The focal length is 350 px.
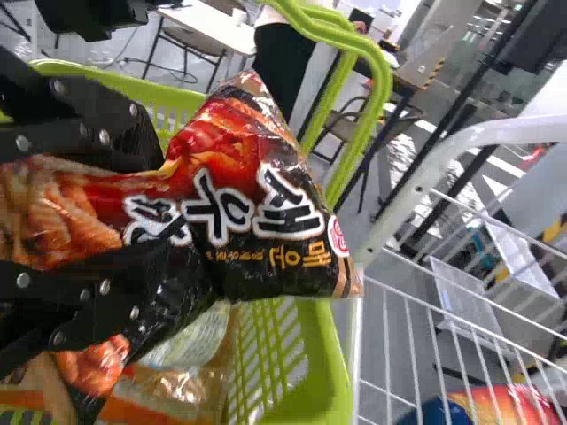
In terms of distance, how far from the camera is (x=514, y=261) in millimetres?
1581

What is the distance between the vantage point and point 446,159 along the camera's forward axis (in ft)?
0.873

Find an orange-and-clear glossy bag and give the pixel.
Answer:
[178, 389]

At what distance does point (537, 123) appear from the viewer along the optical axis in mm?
242

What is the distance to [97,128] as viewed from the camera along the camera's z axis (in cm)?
12.4

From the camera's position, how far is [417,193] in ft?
0.933

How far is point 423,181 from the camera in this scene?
28.0 cm

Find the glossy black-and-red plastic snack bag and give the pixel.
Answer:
(256,196)

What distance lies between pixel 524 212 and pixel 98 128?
8.115 feet

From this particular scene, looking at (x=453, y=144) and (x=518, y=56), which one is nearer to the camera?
(x=453, y=144)

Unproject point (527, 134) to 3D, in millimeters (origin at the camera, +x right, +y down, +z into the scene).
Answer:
(170, -54, 244)

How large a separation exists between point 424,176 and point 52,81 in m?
0.250

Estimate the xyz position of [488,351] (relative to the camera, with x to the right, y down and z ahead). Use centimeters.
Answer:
(105.9, 74.4, 182.1)

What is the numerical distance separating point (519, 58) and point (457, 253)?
134.5cm

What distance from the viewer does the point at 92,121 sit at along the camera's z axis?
122 millimetres

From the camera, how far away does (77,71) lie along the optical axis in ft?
1.139
